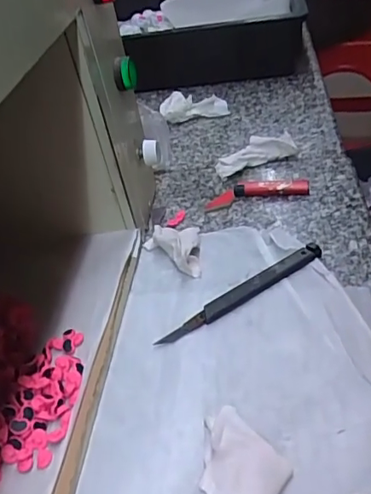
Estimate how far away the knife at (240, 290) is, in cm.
41.9
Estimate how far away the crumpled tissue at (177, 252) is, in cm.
46.9
